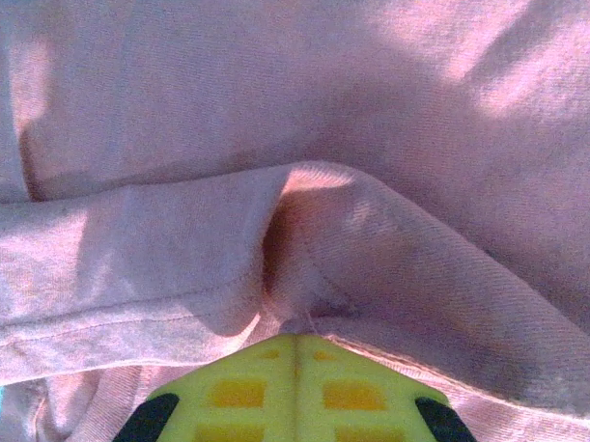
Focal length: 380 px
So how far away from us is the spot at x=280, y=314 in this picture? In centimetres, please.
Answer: 10.8
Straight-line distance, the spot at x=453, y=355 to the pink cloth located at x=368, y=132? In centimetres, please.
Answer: 6.4
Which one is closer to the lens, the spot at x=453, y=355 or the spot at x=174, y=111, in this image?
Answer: spot at x=453, y=355
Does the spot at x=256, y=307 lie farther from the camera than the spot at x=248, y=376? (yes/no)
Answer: Yes.
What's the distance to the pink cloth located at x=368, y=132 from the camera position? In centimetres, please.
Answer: 11.1
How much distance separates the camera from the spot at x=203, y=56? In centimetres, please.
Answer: 12.3
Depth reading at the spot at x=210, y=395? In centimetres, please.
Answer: 6.6
